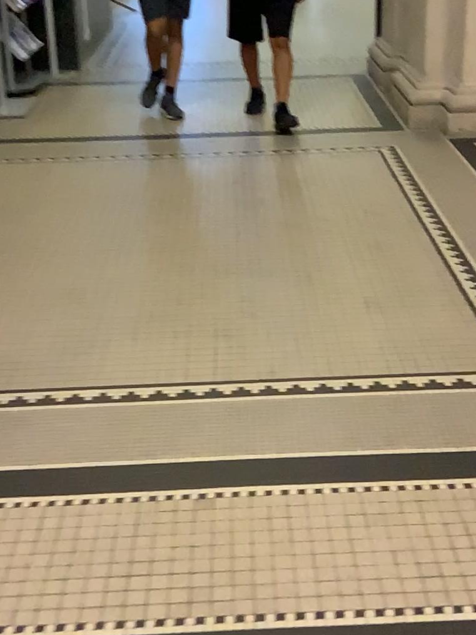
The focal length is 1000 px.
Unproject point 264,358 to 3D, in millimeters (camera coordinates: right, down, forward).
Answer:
(83, 126, 3137)

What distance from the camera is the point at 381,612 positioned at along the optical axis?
6.90 ft

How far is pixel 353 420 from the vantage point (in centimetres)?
278

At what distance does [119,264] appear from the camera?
3.87 metres

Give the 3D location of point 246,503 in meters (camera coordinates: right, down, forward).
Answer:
(0.02, 0.44, 2.45)

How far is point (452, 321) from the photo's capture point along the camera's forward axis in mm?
3335

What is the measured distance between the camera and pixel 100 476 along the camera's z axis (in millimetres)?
2580

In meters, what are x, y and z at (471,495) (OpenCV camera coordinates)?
(0.56, 0.42, 2.45)

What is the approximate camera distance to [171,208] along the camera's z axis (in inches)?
176

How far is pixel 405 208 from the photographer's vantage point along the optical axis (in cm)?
437

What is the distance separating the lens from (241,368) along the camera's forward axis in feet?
10.1

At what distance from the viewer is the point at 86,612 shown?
6.98 ft
